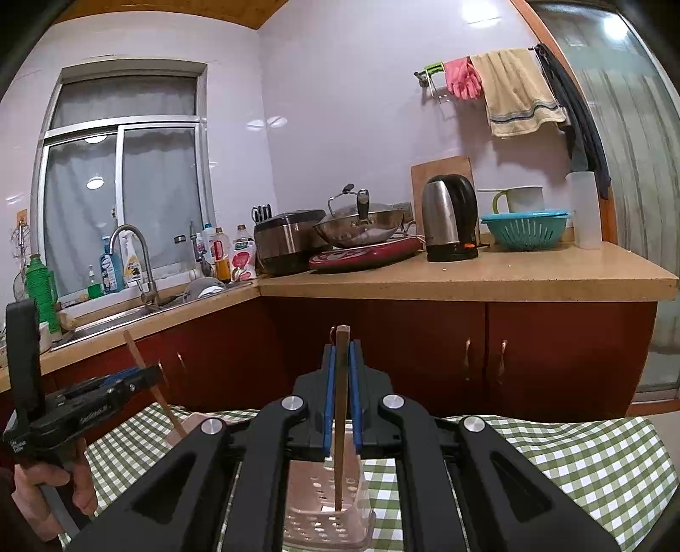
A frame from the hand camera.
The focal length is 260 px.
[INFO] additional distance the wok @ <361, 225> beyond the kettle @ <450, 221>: 15.9 centimetres
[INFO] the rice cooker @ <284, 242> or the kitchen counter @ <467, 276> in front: the kitchen counter
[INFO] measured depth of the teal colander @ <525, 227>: 55.1 centimetres
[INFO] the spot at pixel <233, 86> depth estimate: 129.0 centimetres
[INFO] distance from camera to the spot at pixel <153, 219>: 118.3 centimetres
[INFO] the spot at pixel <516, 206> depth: 61.8 centimetres
